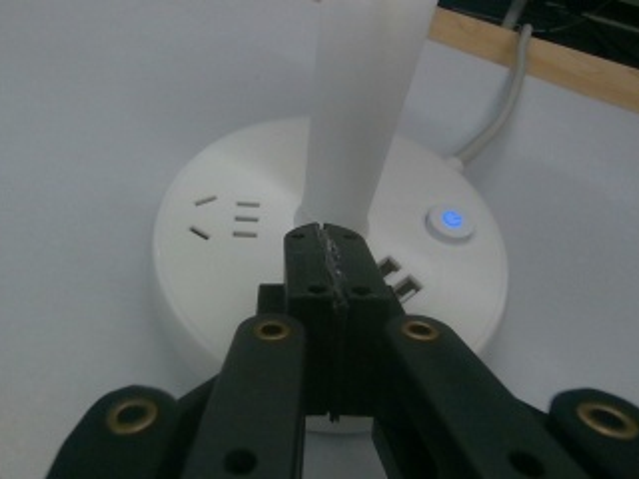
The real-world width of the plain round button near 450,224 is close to 1.5 centimetres.
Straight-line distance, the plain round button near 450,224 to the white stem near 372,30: 7.9 centimetres.
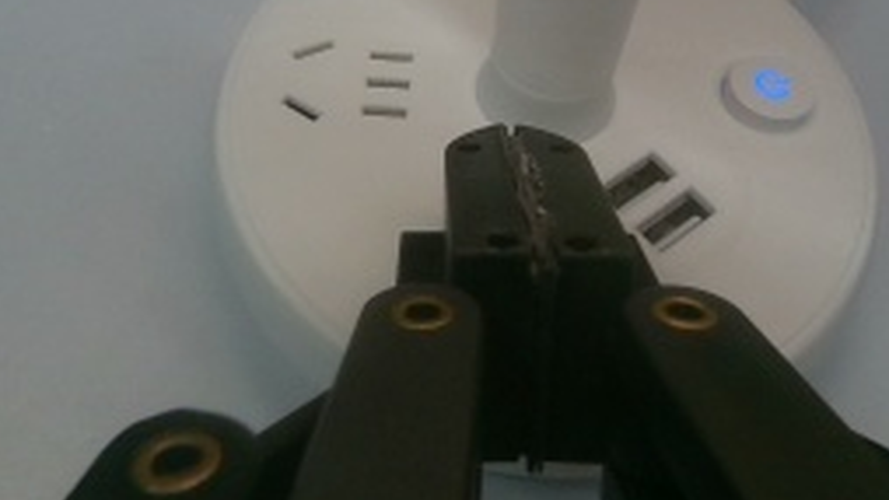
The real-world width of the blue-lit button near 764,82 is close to 1.6 centimetres.
